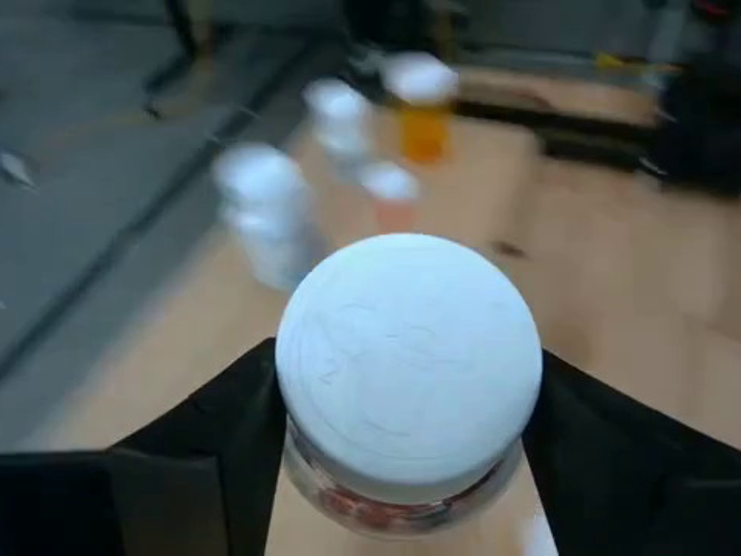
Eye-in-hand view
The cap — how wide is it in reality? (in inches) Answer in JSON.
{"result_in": 1.8}
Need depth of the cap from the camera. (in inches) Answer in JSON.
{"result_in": 3.3}
